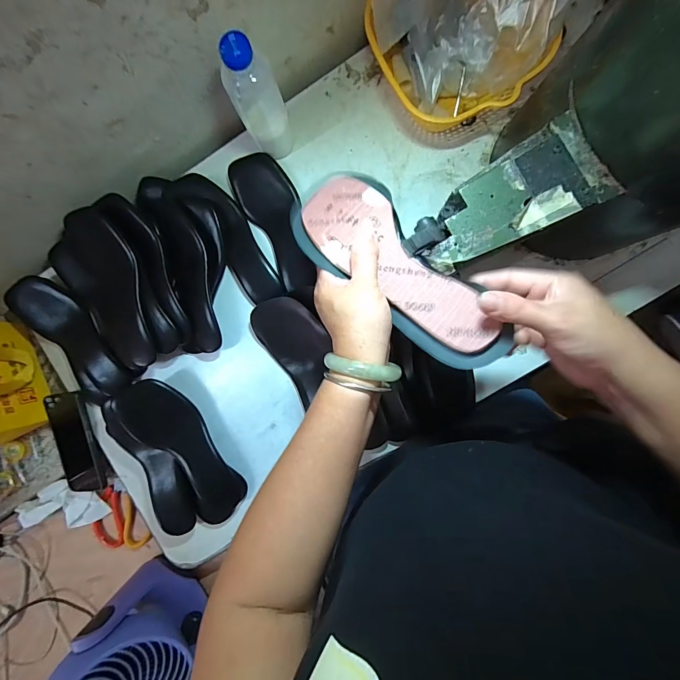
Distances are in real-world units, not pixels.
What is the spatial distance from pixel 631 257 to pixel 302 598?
1.866 ft

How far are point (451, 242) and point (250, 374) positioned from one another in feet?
1.140

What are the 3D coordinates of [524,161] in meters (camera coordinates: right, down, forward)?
(0.165, -0.159, 0.311)

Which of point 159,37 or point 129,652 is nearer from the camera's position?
point 159,37

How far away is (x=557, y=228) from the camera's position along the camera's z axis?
0.454 m

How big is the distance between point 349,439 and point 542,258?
1.273ft

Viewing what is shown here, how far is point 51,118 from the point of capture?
37.1cm

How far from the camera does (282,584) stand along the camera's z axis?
26.3 centimetres

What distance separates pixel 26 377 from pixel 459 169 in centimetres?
71.8

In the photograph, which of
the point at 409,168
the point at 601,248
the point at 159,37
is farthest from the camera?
the point at 409,168

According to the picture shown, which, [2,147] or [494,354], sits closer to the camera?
[494,354]

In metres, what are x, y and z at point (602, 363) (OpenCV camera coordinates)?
(0.188, 0.017, 0.249)

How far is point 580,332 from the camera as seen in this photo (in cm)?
24.8

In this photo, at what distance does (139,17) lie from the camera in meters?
0.336

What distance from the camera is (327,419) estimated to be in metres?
0.288

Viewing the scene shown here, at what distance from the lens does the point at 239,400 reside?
530 millimetres

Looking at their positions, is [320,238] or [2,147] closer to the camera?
[320,238]

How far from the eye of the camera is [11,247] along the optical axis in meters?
0.493

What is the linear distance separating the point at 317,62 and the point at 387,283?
1.313ft

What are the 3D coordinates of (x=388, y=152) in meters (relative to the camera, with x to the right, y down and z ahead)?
(0.070, -0.269, 0.500)

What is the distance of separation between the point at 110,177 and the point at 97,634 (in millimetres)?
614

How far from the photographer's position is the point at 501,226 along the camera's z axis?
1.034ft

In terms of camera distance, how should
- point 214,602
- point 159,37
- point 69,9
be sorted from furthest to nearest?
point 159,37 → point 69,9 → point 214,602
